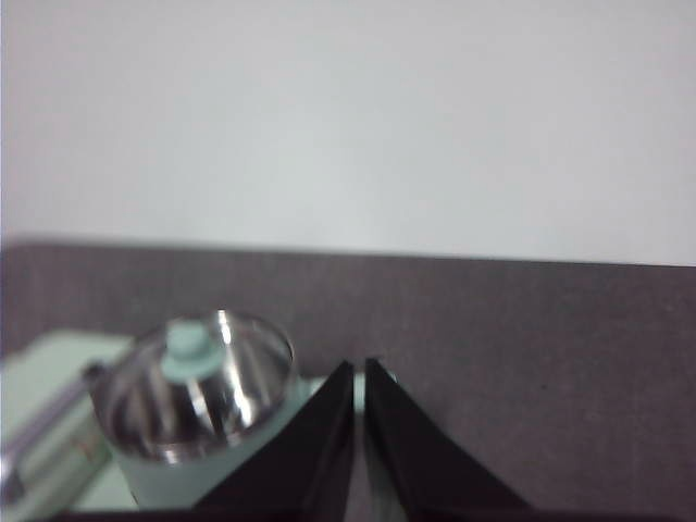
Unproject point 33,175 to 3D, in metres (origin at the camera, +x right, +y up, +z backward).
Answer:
(-0.624, 0.162, -0.950)

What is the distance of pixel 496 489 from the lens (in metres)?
0.070

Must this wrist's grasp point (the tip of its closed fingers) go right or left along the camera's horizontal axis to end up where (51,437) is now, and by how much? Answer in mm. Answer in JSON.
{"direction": "left", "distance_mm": 250}

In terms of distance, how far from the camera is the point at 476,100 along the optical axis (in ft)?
2.263

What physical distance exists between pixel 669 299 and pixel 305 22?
635 mm

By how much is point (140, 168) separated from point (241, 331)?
567mm

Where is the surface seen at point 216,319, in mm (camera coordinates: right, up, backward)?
(-130, -56, -456)

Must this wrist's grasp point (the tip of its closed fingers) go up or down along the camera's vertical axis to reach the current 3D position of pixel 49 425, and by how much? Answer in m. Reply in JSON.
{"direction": "down", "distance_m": 0.102}

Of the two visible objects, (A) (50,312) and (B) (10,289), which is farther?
(B) (10,289)

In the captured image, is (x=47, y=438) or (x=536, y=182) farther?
(x=536, y=182)

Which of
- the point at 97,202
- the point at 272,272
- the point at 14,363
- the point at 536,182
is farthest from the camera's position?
the point at 97,202

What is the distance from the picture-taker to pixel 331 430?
8.6 centimetres

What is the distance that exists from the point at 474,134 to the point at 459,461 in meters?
0.690

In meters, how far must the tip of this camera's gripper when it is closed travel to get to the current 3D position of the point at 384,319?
0.562

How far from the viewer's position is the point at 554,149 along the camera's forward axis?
698mm

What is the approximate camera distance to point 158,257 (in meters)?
0.887

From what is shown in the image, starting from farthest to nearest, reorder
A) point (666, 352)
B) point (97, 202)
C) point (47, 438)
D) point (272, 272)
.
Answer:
point (97, 202) → point (272, 272) → point (666, 352) → point (47, 438)

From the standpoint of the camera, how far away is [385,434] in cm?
8.7

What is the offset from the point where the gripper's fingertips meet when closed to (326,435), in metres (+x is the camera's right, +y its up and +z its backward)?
(-0.006, -0.001, 0.038)

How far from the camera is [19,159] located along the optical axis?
93.8 cm

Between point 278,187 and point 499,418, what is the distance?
0.514 metres

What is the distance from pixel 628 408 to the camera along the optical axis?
0.520 m

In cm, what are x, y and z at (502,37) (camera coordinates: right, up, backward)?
(19.1, 29.1, -64.5)

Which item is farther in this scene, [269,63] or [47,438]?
[269,63]

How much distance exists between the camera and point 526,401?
1.763 feet

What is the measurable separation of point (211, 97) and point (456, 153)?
0.396 m

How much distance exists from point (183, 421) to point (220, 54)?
0.555m
